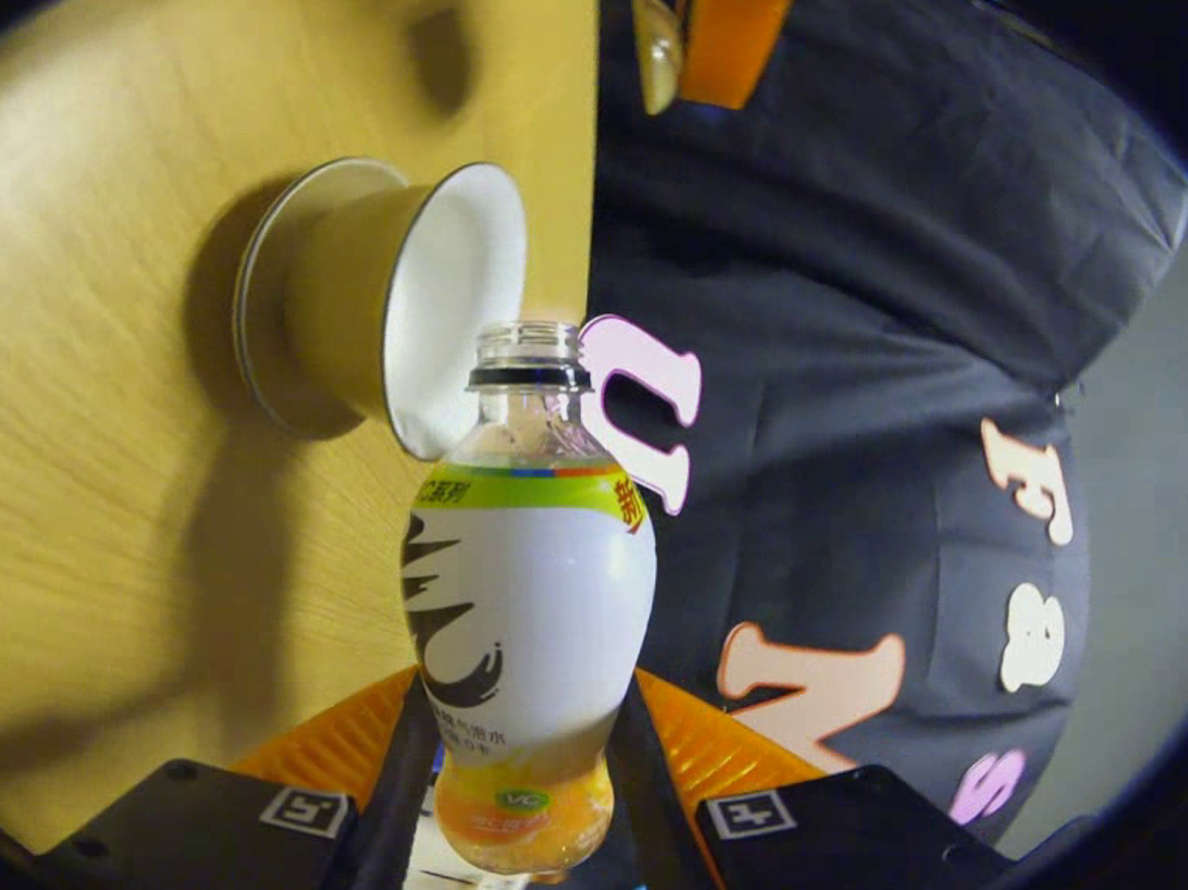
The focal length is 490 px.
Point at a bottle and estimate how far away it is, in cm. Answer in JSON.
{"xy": [528, 549], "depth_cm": 8.4}
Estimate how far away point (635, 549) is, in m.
0.091
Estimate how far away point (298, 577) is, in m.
0.186
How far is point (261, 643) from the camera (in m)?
0.165
